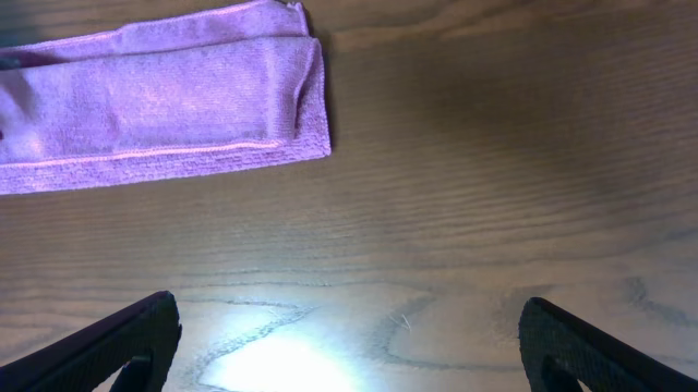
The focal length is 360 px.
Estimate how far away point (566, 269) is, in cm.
23.5
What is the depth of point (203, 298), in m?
0.258
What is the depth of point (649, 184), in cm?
23.2
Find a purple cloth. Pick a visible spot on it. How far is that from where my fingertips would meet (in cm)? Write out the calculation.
Where the fingertips would meet: pixel (345, 324), depth ≈ 9.5 cm
Purple cloth: pixel (178, 97), depth ≈ 25.1 cm
Forward = object depth - fingertip depth = 25.1 - 9.5 = 15.6 cm
Right of the fingertips ≈ -11.9 cm
Down from the fingertips ≈ -10.4 cm
Straight-line distance = √(forward² + right² + down²) = √(15.6² + (-11.9)² + (-10.4)²) = 22.2 cm
